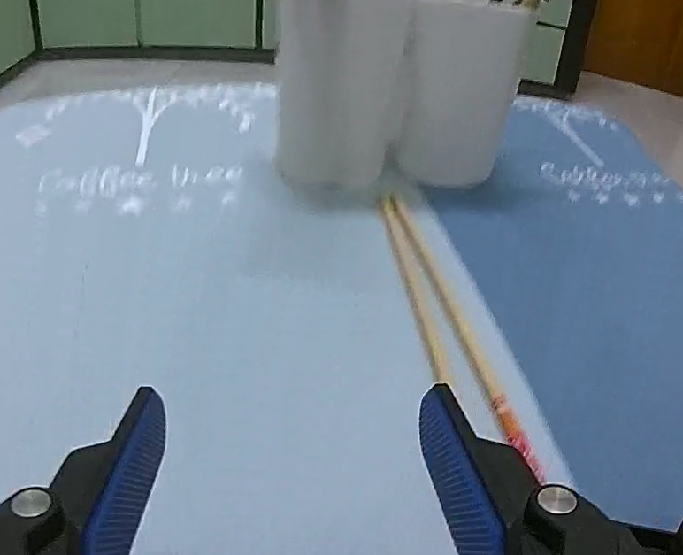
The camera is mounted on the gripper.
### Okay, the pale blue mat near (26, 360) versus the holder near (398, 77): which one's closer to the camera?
The pale blue mat.

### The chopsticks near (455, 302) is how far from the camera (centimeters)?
About 26.1 centimeters.

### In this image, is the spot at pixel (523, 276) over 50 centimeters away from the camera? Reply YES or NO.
NO.

